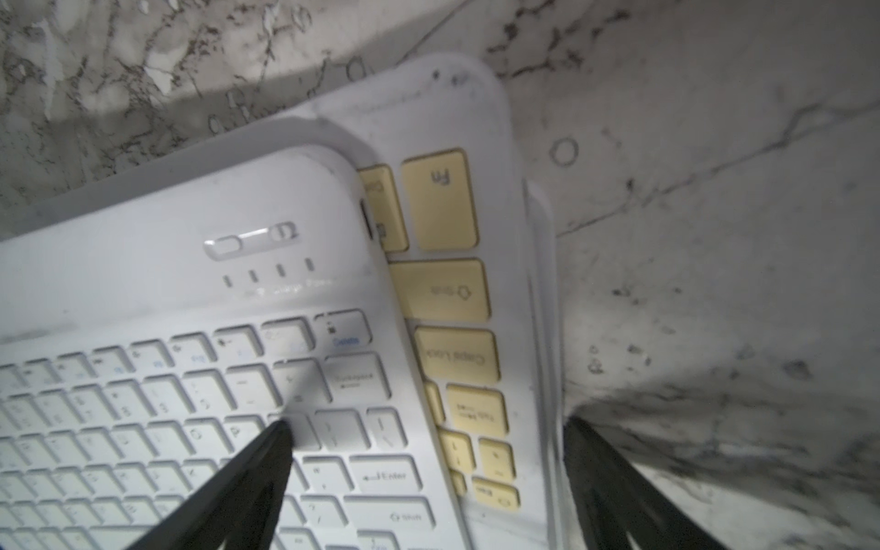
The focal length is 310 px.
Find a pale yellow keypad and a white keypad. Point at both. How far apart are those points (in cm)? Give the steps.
Pale yellow keypad: pixel (442, 200), depth ≈ 6.6 cm
White keypad: pixel (166, 404), depth ≈ 10.5 cm
Gap across the image ≈ 10.9 cm
Depth gap = 10.5 - 6.6 = 3.9 cm
Total distance = √(gap across the image² + depth gap²) = √(10.9² + 3.9²) = 11.6 cm
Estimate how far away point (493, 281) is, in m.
0.07
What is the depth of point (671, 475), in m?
0.09
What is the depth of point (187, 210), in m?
0.08
